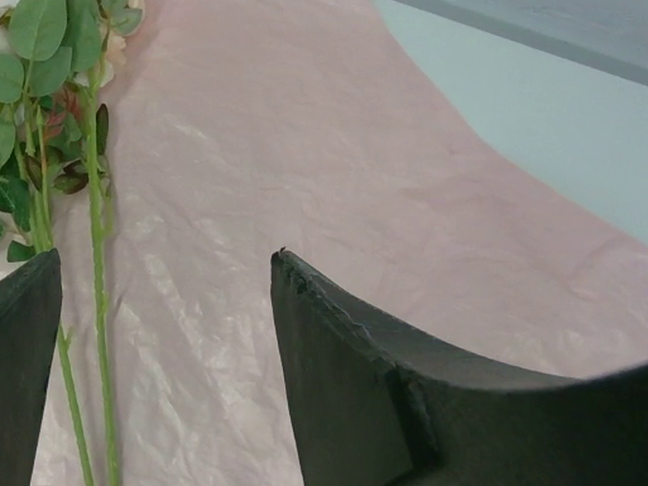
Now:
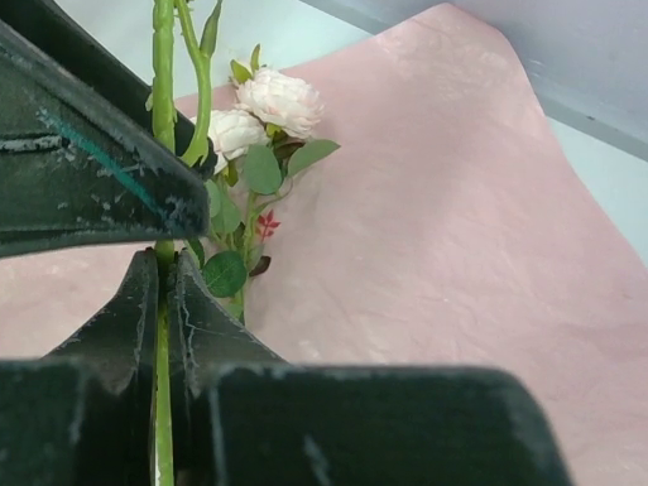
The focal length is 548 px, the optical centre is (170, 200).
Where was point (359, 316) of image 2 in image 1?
[203, 219]
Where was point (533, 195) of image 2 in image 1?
[360, 69]
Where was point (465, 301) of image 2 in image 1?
[305, 184]
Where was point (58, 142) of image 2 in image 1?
moved
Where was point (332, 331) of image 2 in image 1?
[177, 240]
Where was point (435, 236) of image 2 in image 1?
[270, 126]
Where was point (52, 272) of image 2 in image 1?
out of view
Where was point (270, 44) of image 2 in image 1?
out of view
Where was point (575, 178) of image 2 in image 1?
[397, 47]
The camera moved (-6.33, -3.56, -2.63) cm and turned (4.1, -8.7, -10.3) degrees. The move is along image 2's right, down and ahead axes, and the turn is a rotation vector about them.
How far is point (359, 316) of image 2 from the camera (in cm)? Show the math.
Match in image 1: (203, 219)
Lens distortion: small
Corrected for the turn = (203, 219) rotated by (-4.1, 8.7, 10.3) degrees = (280, 272)
Shift in x = 280 − 359 = -79 px
Pixels from centre = 280 − 170 = 110 px
Depth = (focal length × move right − pixels from centre × move ahead) ÷ shift = (548 × (-6.33) − 110 × (-2.63)) ÷ (-79) = (-3468.84 − (-289.3)) ÷ (-79) = -3179.54 ÷ (-79) = 40.2 cm
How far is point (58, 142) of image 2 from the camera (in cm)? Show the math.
Match in image 1: it moved, so can't triangulate
Estimated depth ≈ 11.6 cm
